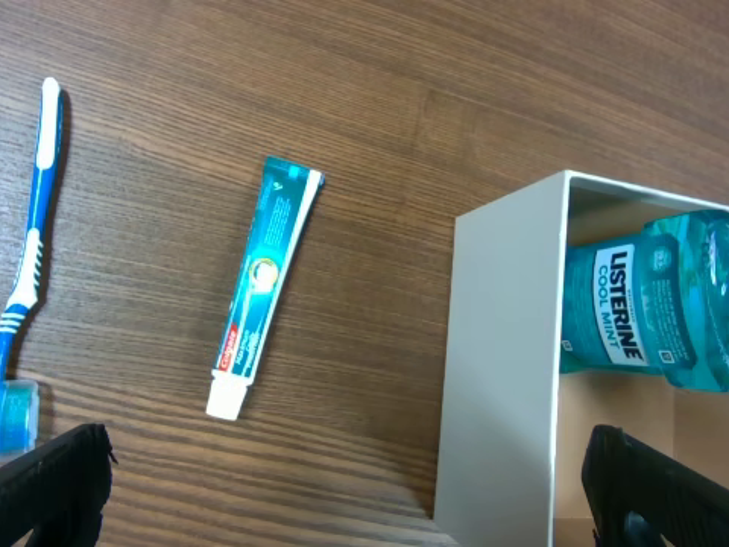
where is the bottle at pixel (681, 303) relative to the teal toothpaste tube at pixel (290, 181) in camera left/right, up/down, forward/back terms?
right by 6.6in, down by 2.5in and back by 3.1in
Along the camera's axes, how far is it from the blue toothbrush at pixel (6, 424) to the bottle at pixel (681, 303) in each of left/right, up/down and forward/back?
right by 11.4in, up by 2.2in and back by 0.9in
